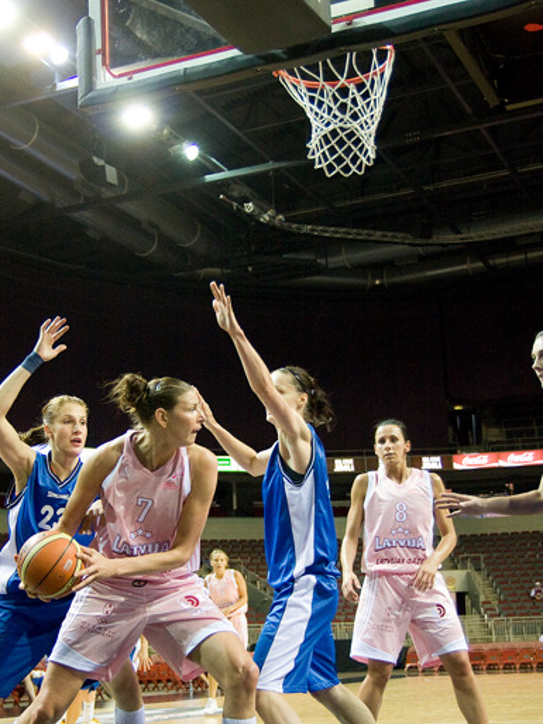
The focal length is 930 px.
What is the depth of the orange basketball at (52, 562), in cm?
377.0
